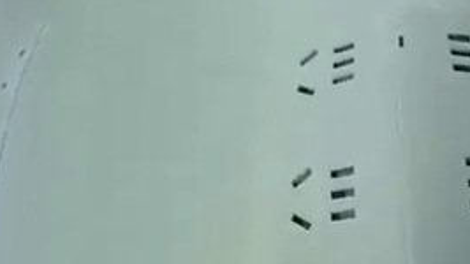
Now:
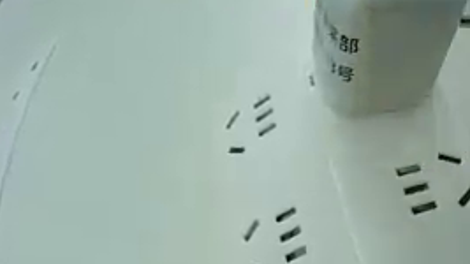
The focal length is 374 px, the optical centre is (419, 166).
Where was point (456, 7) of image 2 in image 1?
moved
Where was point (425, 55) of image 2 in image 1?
moved
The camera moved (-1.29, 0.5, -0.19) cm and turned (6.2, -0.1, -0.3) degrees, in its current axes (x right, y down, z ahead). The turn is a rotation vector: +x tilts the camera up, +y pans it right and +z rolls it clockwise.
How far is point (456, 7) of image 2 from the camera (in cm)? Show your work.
In image 1: it moved, so can't triangulate
Estimated depth ≈ 9.4 cm
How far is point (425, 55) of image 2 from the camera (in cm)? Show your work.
In image 1: it moved, so can't triangulate
Estimated depth ≈ 10.8 cm
